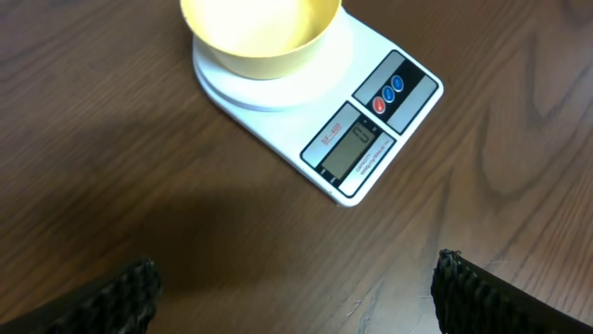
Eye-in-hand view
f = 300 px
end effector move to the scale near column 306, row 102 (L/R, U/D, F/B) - right 0.7cm, up 1.0cm, forward 17.9cm
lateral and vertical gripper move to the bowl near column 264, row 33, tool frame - left 2.9cm, up 6.2cm
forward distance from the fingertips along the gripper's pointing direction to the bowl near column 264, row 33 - 21.0cm
